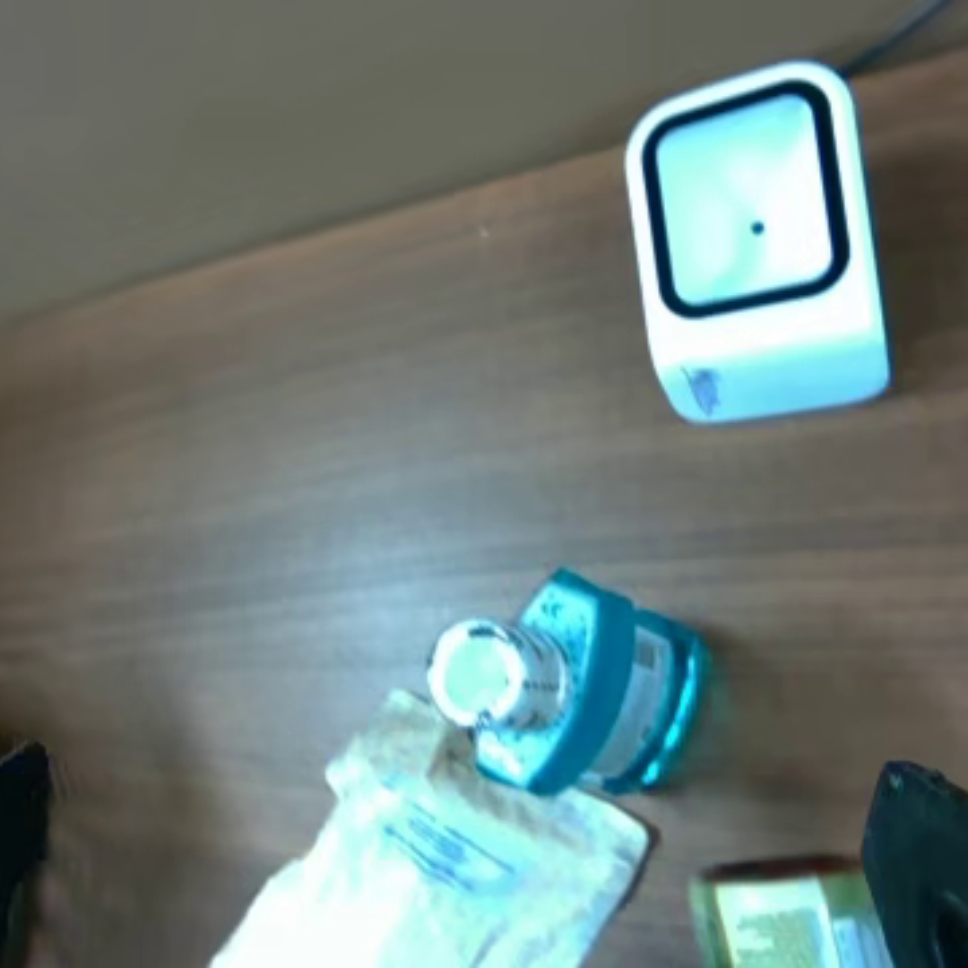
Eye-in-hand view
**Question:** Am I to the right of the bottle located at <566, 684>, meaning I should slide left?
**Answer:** No

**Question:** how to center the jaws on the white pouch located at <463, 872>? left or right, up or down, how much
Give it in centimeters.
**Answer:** Right by 0.7 cm, then down by 24.0 cm

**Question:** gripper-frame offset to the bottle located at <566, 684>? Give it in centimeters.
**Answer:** Right by 3.5 cm, then down by 9.0 cm, then forward by 13.8 cm

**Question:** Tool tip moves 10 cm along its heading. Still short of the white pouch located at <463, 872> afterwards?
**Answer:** Yes

